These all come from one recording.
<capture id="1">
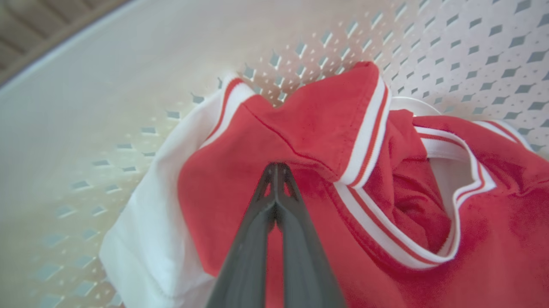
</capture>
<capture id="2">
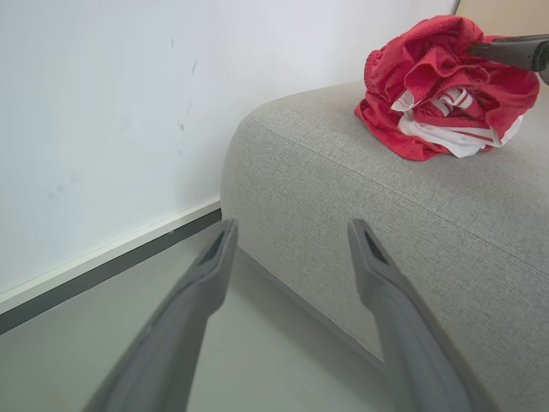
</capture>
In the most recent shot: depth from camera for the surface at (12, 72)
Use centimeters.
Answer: 30.6 cm
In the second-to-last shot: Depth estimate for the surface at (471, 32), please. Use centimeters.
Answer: 11.1 cm
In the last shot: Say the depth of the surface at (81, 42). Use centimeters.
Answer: 34.0 cm
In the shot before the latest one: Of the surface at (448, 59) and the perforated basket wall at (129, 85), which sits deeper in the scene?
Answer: The surface at (448, 59)
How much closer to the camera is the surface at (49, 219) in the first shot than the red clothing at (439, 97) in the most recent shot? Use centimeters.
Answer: 21.2 cm
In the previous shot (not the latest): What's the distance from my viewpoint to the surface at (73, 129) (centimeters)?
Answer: 7.4 cm
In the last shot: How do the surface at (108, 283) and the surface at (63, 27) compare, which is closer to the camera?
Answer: The surface at (63, 27)
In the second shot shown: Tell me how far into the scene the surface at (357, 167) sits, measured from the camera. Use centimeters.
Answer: 32.1 cm
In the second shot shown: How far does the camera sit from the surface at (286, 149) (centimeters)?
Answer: 36.4 cm
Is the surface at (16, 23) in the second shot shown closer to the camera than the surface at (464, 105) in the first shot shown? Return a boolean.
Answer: False
